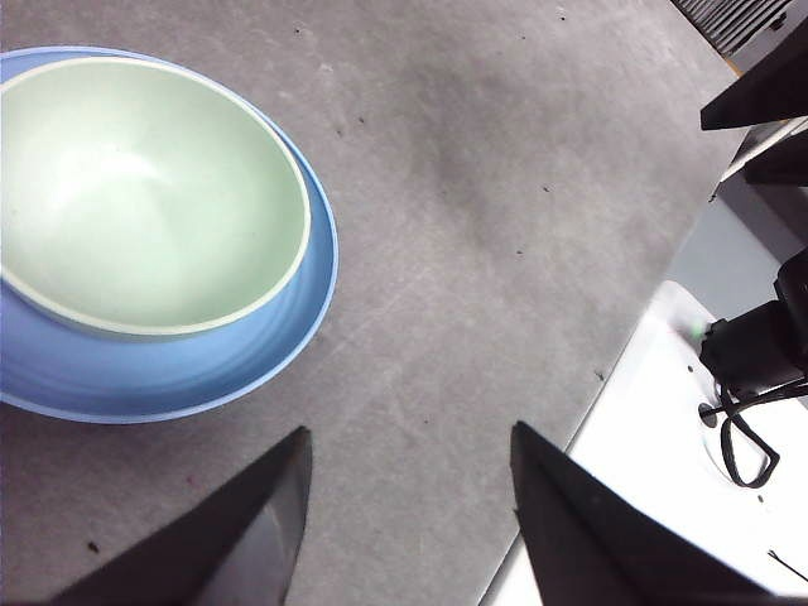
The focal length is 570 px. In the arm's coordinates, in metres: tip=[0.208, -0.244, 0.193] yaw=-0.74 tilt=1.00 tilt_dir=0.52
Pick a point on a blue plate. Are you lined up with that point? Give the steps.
Blue plate: at (66, 373)
Where the gripper would land if lowered straight down: (254, 564)
Error right in the picture ≈ -0.090 m
Error up in the picture ≈ 0.060 m
Picture right, in the arm's axes = (cos(yaw), sin(yaw)) = (cos(-0.74), sin(-0.74)) = (0.738, -0.674)
Picture up, in the arm's axes = (-sin(yaw), cos(yaw)) = (0.674, 0.738)
Move = error right * picture right + error up * picture up = -0.090 * (0.738, -0.674) + 0.060 * (0.674, 0.738) = (-0.026, 0.105) m
New position = tip + move = (0.208, -0.244) + (-0.026, 0.105) = (0.182, -0.139) m
Length of the move = sqrt((-0.026)^2 + 0.105^2) = 0.108 m
Lined up (within 0.02 m)? 0.108 >= 0.02, so no
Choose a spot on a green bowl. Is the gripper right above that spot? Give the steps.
Green bowl: at (155, 201)
Where the gripper would land if lowered straight down: (254, 564)
Error right in the picture ≈ -0.079 m
Error up in the picture ≈ 0.164 m
Picture right, in the arm's axes = (cos(yaw), sin(yaw)) = (cos(-0.74), sin(-0.74)) = (0.738, -0.674)
Picture up, in the arm's axes = (-sin(yaw), cos(yaw)) = (0.674, 0.738)
Move = error right * picture right + error up * picture up = -0.079 * (0.738, -0.674) + 0.164 * (0.674, 0.738) = (0.052, 0.174) m
New position = tip + move = (0.208, -0.244) + (0.052, 0.174) = (0.260, -0.070) m
Length of the move = sqrt(0.052^2 + 0.174^2) = 0.182 m
Lined up (within 0.02 m)? 0.182 >= 0.02, so no
